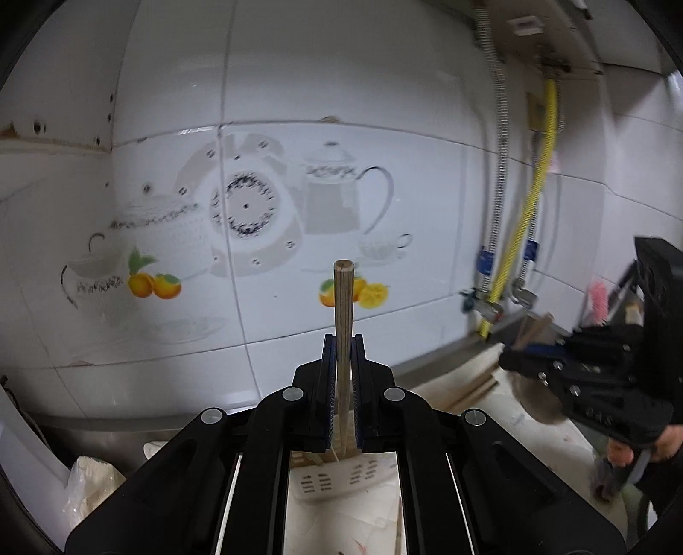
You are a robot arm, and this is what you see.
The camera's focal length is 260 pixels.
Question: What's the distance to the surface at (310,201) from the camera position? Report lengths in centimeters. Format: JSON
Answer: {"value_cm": 27.3}

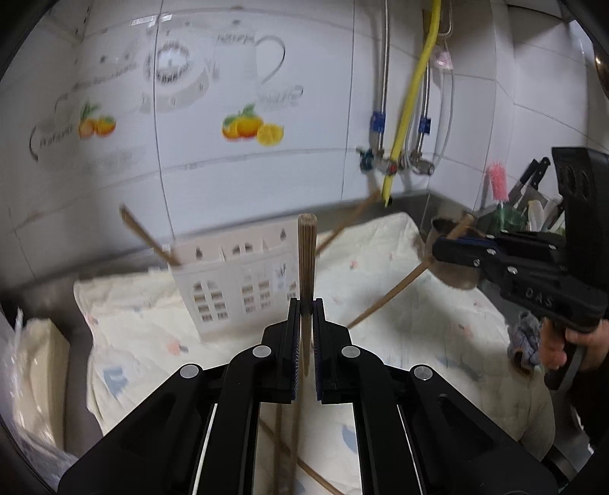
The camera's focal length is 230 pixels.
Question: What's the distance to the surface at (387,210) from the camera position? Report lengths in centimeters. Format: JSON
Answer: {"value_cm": 53.2}

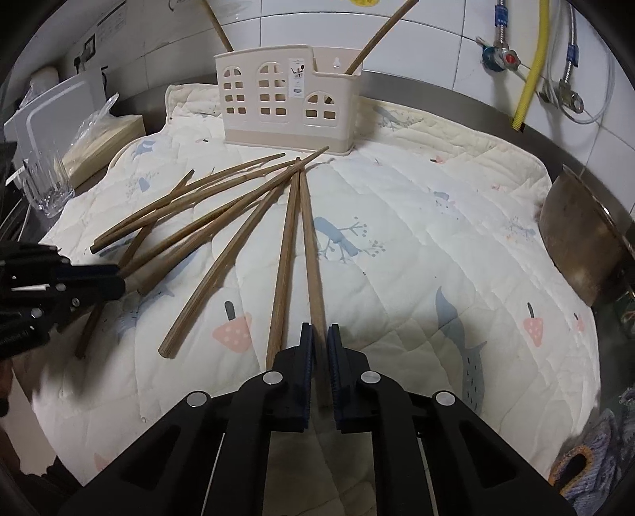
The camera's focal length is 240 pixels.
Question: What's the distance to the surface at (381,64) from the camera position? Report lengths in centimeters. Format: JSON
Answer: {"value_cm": 27.0}

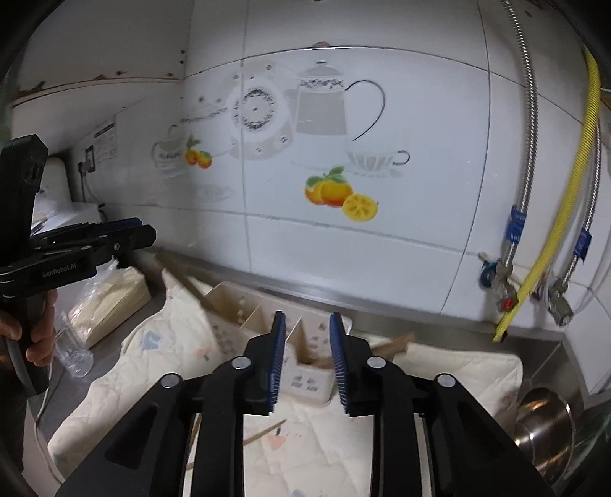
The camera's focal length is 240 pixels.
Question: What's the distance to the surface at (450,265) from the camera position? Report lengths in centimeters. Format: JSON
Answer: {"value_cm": 28.3}

